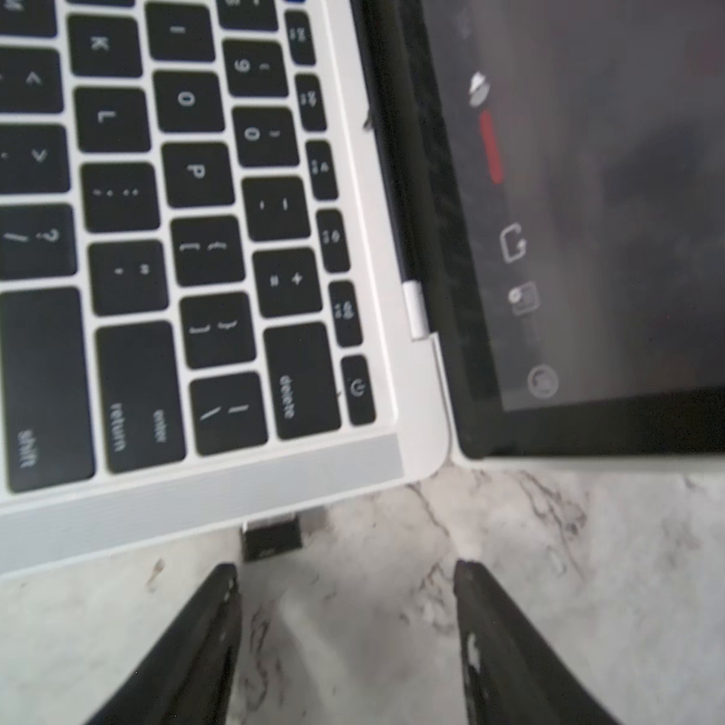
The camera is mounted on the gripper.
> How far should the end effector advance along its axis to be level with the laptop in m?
0.035 meters
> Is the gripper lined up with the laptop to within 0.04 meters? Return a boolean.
False
